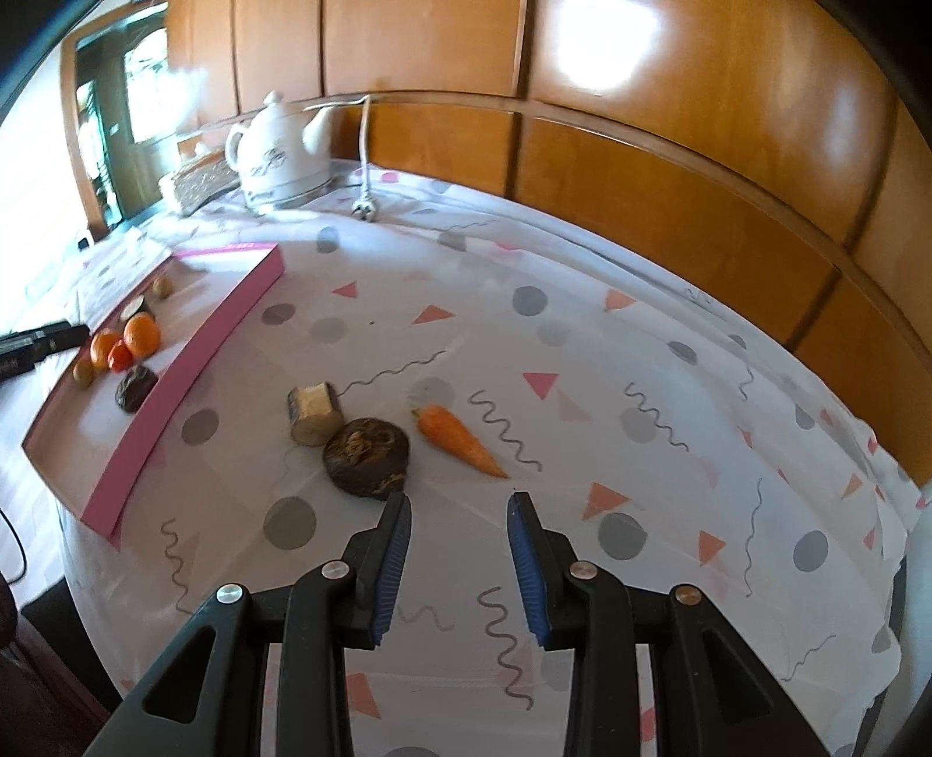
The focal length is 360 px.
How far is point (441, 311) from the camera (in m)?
0.290
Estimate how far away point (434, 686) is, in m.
0.131
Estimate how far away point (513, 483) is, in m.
0.203
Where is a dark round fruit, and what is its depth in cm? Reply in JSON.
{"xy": [367, 456], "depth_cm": 17.9}
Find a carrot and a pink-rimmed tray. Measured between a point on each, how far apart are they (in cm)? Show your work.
Carrot: pixel (438, 424), depth ≈ 20.6 cm
Pink-rimmed tray: pixel (215, 287), depth ≈ 29.9 cm
Gap across the image ≈ 27.9 cm
Depth gap = 29.9 - 20.6 = 9.3 cm
Distance = √(gap across the image² + depth gap²) = √(27.9² + 9.3²) = 29.4 cm
